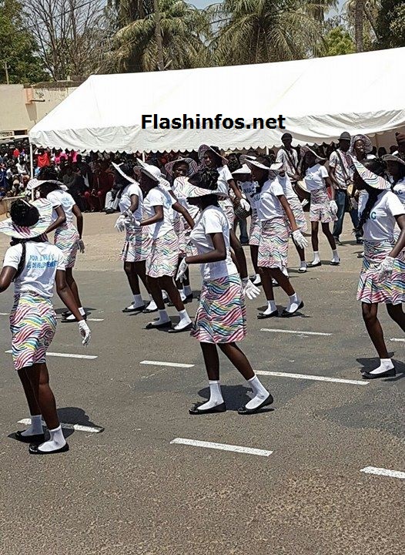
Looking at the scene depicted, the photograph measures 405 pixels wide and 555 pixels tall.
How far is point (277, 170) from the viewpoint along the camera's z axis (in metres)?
10.0

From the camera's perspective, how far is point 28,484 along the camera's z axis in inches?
209

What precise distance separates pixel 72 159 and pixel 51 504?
22920 millimetres

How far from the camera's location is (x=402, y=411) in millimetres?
6191

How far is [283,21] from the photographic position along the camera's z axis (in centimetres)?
3278

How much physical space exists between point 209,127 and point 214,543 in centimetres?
1572

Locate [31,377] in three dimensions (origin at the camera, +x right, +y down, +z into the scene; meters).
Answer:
(-1.14, 0.67, 5.68)

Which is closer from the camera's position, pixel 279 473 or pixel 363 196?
pixel 279 473

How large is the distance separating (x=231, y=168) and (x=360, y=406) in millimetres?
6476

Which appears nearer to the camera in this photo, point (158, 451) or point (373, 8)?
point (158, 451)

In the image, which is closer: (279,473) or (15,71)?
(279,473)

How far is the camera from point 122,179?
10422mm

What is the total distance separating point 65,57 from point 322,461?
51.1 m

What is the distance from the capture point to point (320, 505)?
4637mm

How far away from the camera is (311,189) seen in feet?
44.1

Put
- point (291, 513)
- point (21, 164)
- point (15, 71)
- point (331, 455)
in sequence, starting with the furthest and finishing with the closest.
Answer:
point (15, 71) > point (21, 164) > point (331, 455) > point (291, 513)

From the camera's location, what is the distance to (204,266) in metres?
6.37

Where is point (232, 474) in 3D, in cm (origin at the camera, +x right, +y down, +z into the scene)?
(19, 120, 520)

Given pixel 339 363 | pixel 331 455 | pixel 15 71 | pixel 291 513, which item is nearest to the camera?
pixel 291 513

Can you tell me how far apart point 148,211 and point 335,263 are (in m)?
4.54

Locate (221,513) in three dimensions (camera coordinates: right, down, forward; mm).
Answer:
(103, 1288, 4633)

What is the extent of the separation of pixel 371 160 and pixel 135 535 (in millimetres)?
3962

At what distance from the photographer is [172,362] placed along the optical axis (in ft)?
26.7
